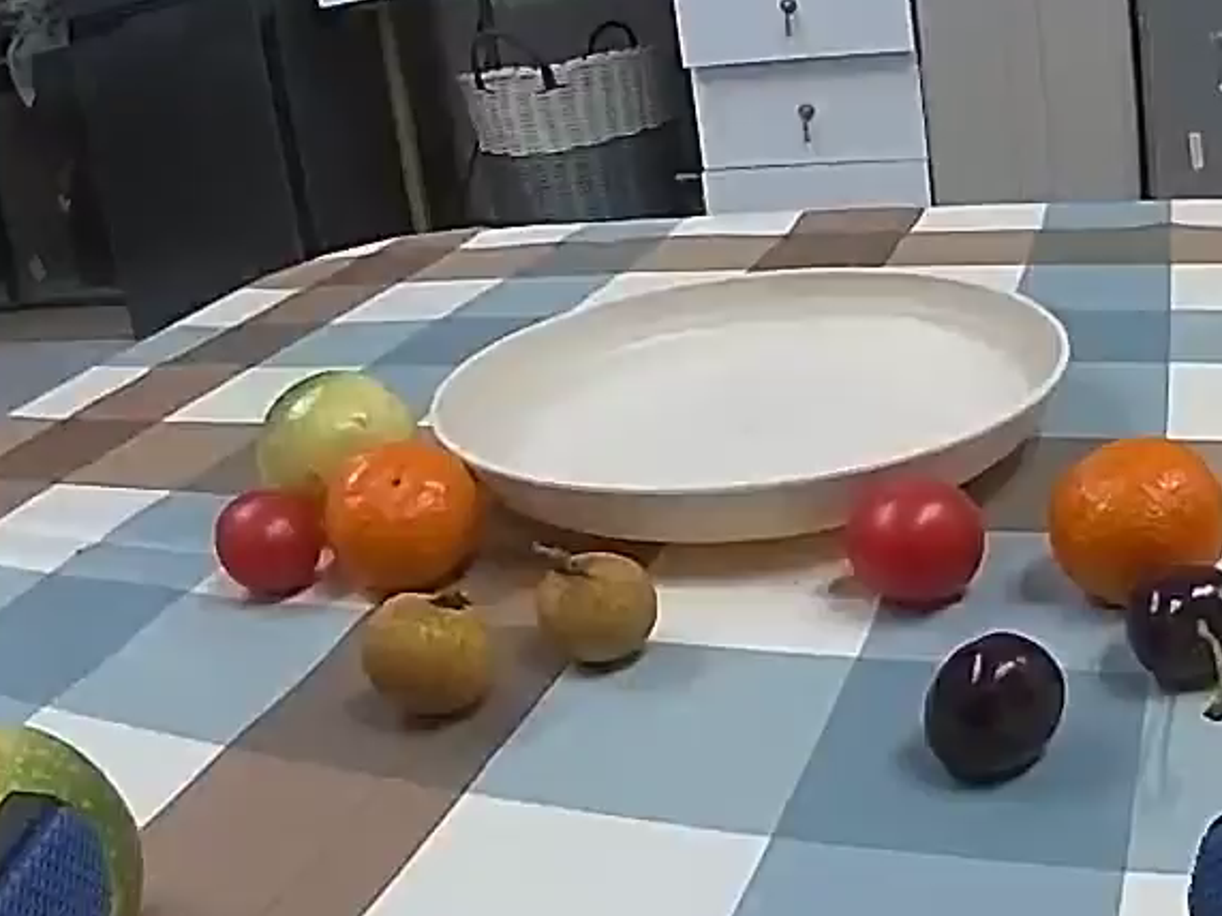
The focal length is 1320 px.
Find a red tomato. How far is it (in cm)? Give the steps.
Pixel: (914, 536)
Endpoints: (848, 542), (985, 542)
Size in the image = 985 - 848 = 137 px
Physical size ~ 3.1 cm
Depth = focal length * physical size / size in the image = 1320 * 3.1 / 137 = 29.9 cm
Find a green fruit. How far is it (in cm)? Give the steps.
Pixel: (332, 420)
Endpoints: (259, 474), (384, 388)
Size in the image = sqrt((384 - 259)**2 + (474 - 388)**2) = 152 px
Physical size ~ 4.5 cm
Depth = focal length * physical size / size in the image = 1320 * 4.5 / 152 = 39.1 cm
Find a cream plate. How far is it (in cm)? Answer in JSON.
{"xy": [713, 409], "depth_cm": 43.5}
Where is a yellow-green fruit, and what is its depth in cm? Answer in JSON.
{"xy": [593, 593], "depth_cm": 29.1}
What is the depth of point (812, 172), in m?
1.87
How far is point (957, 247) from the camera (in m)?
0.60
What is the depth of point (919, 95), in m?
1.76
